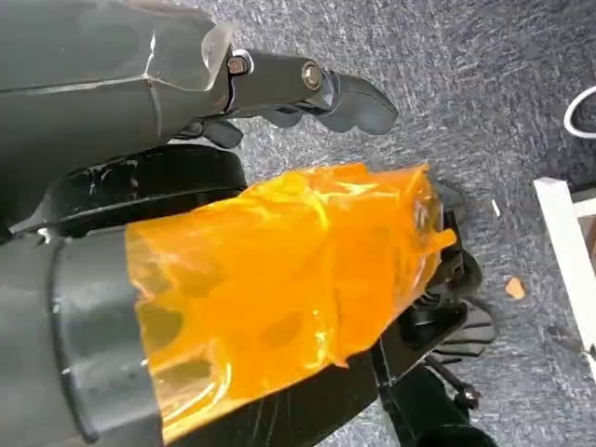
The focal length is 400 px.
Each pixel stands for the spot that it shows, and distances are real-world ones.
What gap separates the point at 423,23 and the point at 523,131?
0.20 m

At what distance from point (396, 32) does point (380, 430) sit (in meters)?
0.60

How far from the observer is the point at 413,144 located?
1.875 feet

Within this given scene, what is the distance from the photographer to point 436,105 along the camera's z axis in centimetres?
55.2

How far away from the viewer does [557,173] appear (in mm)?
497

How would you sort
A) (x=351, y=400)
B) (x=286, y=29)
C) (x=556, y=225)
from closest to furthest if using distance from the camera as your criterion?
1. (x=351, y=400)
2. (x=556, y=225)
3. (x=286, y=29)

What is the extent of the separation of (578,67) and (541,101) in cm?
5.0

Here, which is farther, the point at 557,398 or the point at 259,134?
the point at 259,134

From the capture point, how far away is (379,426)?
63.5cm

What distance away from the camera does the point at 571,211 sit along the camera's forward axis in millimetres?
391

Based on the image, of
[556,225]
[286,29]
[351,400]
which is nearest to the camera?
[351,400]

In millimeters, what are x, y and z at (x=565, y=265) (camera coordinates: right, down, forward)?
(319, 51, 480)

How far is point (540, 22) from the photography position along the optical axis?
19.27 inches

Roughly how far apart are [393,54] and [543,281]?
14.48 inches

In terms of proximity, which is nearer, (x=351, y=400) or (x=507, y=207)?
(x=351, y=400)

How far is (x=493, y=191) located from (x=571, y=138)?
0.346 ft

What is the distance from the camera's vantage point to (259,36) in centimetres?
66.1

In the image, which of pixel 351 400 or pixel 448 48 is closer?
pixel 351 400

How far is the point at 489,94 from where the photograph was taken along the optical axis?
1.710 feet

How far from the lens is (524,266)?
1.723ft

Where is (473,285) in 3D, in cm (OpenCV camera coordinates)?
(9.6, 3.4, 22.1)

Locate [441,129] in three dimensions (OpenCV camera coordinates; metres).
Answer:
(0.197, -0.129, 0.552)

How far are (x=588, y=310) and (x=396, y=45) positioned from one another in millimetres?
410
